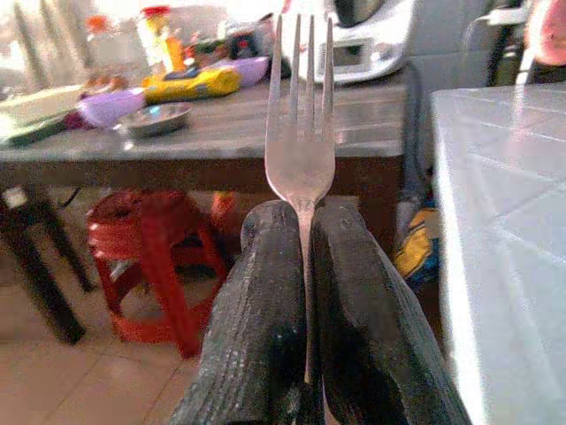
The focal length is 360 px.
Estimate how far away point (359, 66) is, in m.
0.80
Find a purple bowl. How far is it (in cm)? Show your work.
Position in the image: (101, 110)
Endpoints: (81, 114), (144, 103)
Span in pixels = √((144 - 81)² + (114 - 103)²) = 64 px
Real span ≈ 13.4 cm
Distance from the camera = focal length · real span / span in pixels = 360 · 13.4 / 64 = 75.4 cm
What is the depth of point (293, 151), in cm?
12.1
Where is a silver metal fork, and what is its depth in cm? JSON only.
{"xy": [299, 164], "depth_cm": 11.8}
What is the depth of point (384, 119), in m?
0.57
